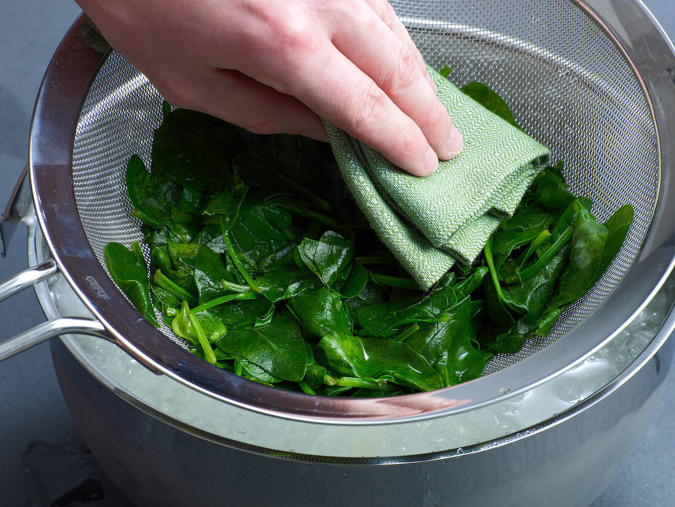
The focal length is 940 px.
How far into the scene is the spinach stem at (237, 258), counting from the camera?
A) 260 mm
B) 402 mm
B)

Can you tell how far the green cloth napkin at (445, 193) is from the camera?
A) 163 mm
B) 371 mm
C) 246 mm
B)

The spinach stem at (237, 258) to the dark green leaf at (131, 276), how far?
A) 45 mm
B) 29 mm
A)

Find the depth of the spinach leaf at (377, 359).
A) 375 mm
B) 541 mm
A)

distance from camera to the dark green leaf at (131, 276)?
A) 594 mm
B) 389 mm
B)

